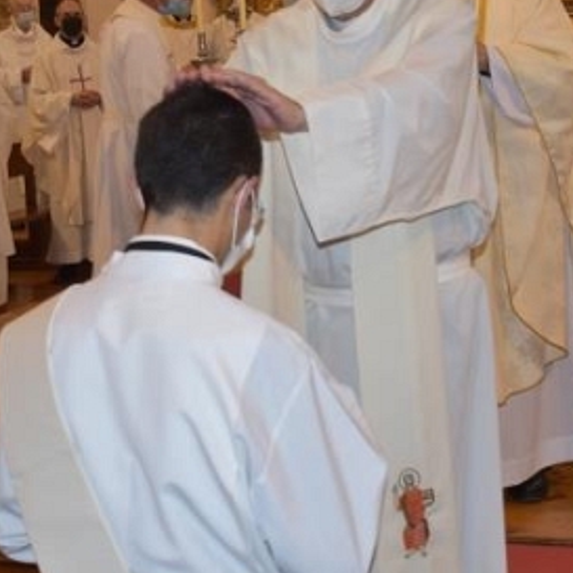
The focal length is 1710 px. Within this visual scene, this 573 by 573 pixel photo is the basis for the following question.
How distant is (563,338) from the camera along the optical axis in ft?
17.9

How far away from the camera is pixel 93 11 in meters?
18.5

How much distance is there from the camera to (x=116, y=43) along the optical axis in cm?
887

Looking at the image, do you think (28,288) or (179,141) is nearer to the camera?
(179,141)

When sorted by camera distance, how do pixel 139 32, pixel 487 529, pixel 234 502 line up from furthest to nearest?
pixel 139 32 → pixel 487 529 → pixel 234 502

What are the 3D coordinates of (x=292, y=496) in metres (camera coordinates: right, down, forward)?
(0.01, 0.29, 2.36)

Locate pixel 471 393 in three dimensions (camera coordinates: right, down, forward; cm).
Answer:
(41, 24, 382)

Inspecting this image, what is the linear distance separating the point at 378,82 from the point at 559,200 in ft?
7.63

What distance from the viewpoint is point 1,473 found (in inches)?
103

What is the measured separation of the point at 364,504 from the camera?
95.7 inches

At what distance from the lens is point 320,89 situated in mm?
3448

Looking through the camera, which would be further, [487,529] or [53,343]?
[487,529]

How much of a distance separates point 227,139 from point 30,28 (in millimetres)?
12561

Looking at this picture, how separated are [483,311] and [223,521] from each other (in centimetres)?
160

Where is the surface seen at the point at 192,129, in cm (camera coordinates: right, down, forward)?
(-13, -22, 244)

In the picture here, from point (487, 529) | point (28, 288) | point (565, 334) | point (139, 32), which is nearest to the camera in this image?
point (487, 529)

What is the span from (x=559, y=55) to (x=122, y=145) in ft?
14.2

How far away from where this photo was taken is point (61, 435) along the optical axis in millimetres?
2421

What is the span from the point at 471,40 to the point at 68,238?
29.4ft

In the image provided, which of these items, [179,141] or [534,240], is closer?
[179,141]

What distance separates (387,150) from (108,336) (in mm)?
1157

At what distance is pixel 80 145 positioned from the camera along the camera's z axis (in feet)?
41.0

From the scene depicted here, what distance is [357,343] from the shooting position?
366cm
